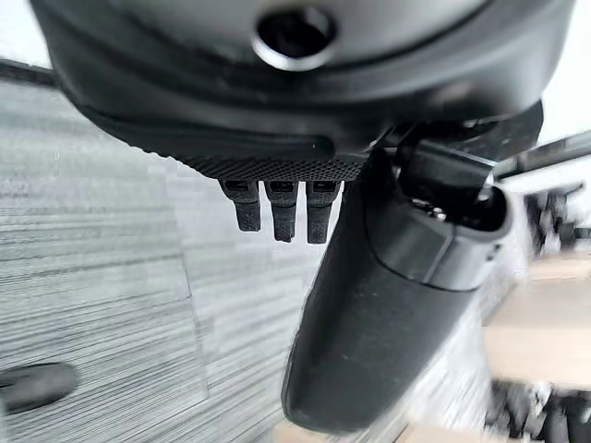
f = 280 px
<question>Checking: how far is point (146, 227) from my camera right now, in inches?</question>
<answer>23.9in.</answer>
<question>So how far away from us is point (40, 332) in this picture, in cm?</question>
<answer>46.4cm.</answer>
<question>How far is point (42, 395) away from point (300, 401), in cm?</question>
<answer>61.9cm.</answer>
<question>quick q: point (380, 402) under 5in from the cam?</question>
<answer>Yep.</answer>
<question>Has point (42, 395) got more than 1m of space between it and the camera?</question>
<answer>Nope.</answer>
